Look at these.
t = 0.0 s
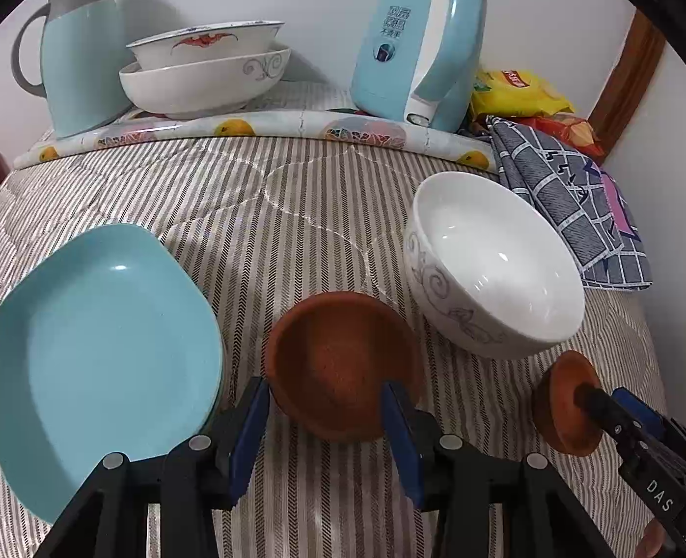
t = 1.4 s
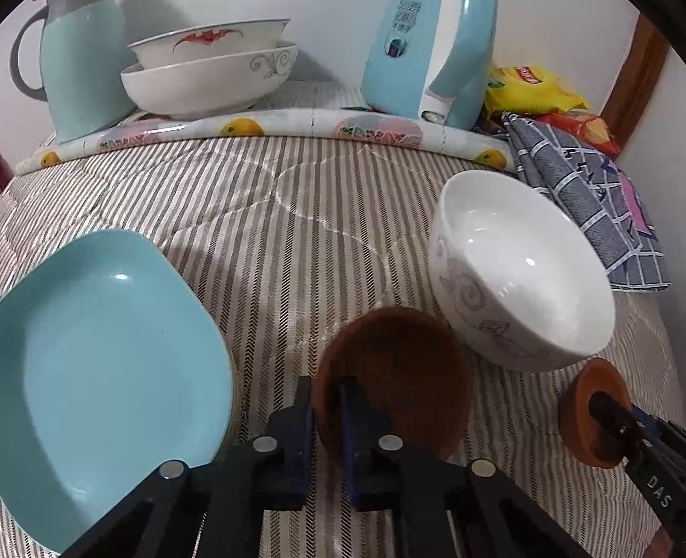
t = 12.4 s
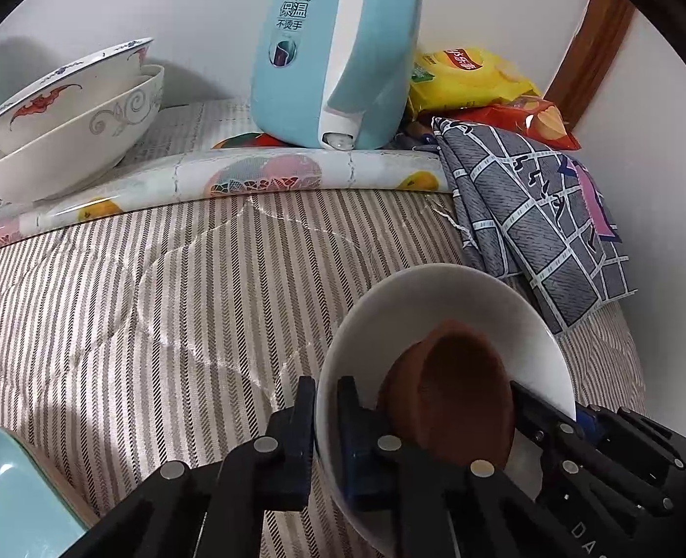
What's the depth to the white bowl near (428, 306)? 13.0 cm
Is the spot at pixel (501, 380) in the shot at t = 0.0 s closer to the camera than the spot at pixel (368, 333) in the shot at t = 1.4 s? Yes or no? no
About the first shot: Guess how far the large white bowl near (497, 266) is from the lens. 19.4 cm
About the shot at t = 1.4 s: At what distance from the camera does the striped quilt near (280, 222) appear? 19.2 cm
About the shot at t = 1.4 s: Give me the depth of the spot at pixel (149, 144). 23.3 cm
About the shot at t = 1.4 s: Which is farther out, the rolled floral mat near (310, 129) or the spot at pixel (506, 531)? the rolled floral mat near (310, 129)
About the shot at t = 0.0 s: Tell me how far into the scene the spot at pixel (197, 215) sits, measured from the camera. 19.7 cm
